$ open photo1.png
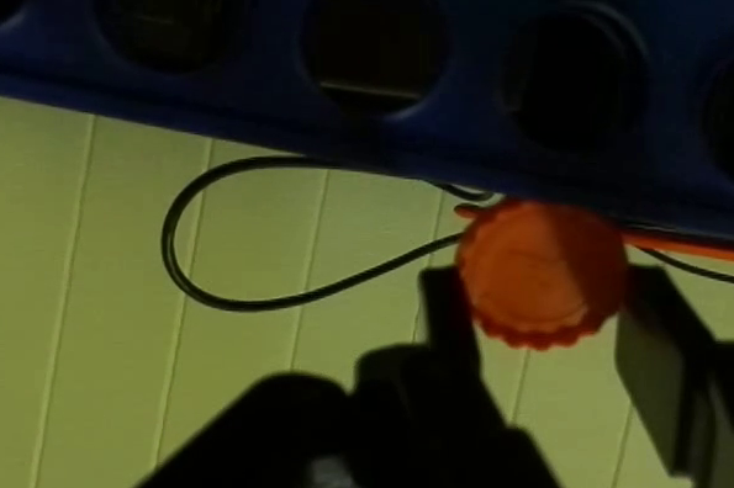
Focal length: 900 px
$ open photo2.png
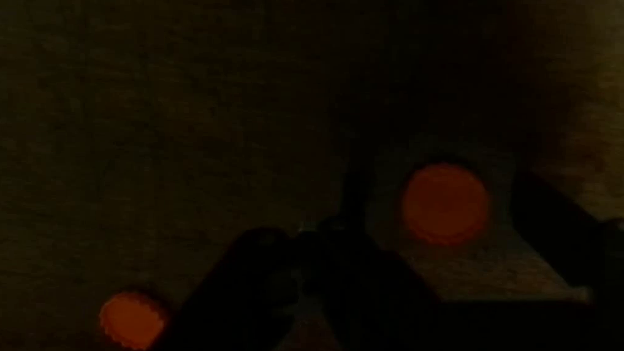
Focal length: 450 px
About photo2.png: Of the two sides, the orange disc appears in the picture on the right.
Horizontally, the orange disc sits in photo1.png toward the right.
